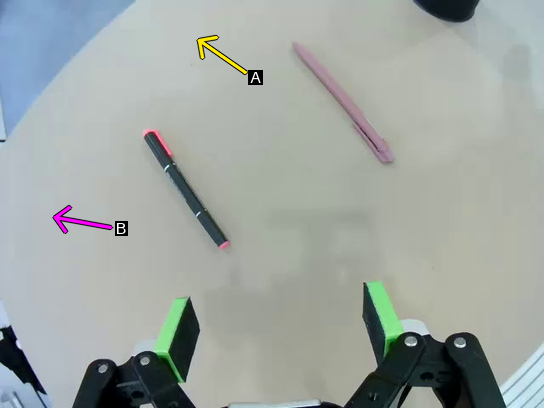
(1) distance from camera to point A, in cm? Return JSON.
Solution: {"result_cm": 28.4}
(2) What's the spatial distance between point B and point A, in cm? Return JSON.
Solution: {"result_cm": 25.6}
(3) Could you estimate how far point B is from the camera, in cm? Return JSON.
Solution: {"result_cm": 29.4}
